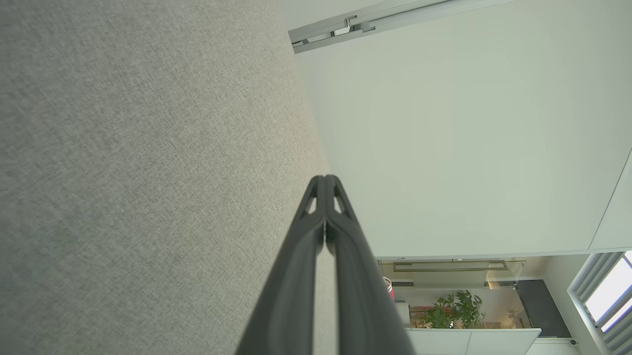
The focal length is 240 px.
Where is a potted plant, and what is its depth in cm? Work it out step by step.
Position in the image: (454, 308)
Edge pixels: (430, 309), (480, 309)
Span in the image = 480 - 430 = 50 px
Physical span ≈ 67.2 cm
Depth = focal length · physical span / span in the image = 240 · 67.2 / 50 = 322.6 cm
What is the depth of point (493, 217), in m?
0.854
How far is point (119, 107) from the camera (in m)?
0.127
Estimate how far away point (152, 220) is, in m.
0.141
